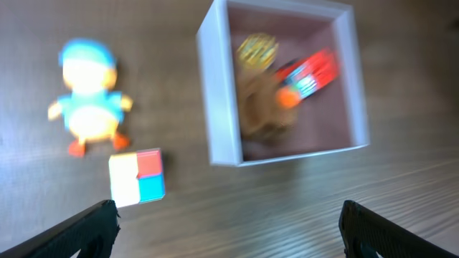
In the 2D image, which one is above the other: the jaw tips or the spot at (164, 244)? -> the jaw tips
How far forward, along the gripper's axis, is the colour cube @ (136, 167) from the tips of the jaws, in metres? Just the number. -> 0.129
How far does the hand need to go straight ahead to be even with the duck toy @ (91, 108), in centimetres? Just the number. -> 14.8
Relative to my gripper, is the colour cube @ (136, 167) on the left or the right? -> left
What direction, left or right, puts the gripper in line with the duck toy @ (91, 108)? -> left
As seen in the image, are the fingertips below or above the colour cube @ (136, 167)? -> below
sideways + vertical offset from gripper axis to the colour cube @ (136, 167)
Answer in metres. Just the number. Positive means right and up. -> [-0.097, -0.069]
